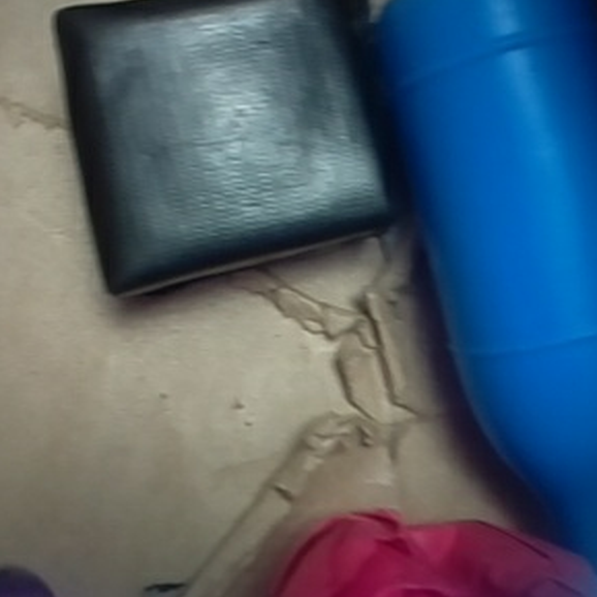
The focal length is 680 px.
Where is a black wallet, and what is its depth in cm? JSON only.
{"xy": [224, 120], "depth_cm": 13.4}
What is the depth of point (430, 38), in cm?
12.8
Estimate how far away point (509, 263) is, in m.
0.133
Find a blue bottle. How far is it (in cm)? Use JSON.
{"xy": [494, 56], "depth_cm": 12.4}
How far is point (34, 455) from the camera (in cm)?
15.0
